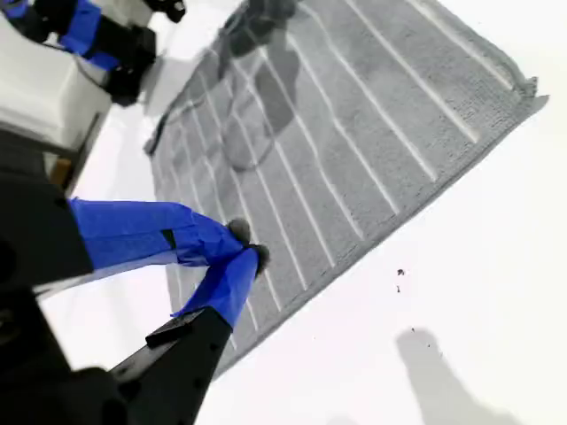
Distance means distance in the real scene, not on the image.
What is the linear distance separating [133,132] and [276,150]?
345 millimetres

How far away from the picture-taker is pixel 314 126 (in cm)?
28.7

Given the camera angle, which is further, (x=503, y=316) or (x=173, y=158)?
(x=173, y=158)

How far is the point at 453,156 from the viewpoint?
8.01 inches

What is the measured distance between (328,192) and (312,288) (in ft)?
0.20

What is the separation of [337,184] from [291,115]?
8.2 cm

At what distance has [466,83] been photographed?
205mm

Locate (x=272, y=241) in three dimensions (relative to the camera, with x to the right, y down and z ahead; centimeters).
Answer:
(-1.0, 2.1, 28.9)

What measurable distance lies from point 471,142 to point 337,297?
0.366 ft

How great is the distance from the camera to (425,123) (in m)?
0.22

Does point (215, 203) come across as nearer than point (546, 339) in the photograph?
No

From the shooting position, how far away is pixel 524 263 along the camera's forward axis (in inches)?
6.71

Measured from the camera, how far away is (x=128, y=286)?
46.4 centimetres

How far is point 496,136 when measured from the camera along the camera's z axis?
0.621ft

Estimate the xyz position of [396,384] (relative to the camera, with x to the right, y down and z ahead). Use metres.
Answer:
(0.054, 0.085, 0.198)

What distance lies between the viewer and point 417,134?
221 millimetres

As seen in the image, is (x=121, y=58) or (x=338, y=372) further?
(x=121, y=58)

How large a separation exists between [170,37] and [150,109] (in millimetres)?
103

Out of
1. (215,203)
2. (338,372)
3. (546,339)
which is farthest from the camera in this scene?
(215,203)

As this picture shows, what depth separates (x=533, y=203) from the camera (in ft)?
0.57

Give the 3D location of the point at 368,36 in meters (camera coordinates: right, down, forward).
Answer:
(0.053, -0.114, 0.262)

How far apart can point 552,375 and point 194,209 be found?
0.31m

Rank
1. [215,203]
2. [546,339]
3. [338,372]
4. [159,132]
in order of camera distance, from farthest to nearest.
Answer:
1. [159,132]
2. [215,203]
3. [338,372]
4. [546,339]
